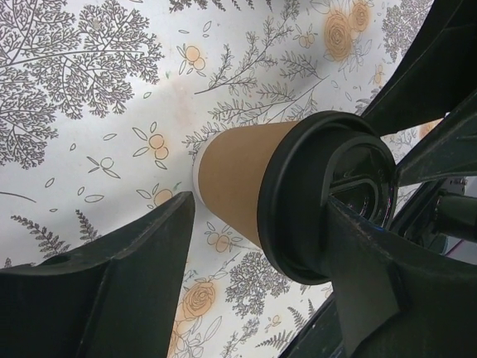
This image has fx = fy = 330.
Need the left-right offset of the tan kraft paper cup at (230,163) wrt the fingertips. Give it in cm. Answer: left by 1.4
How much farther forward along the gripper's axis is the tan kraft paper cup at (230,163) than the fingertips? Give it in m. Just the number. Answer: 0.028
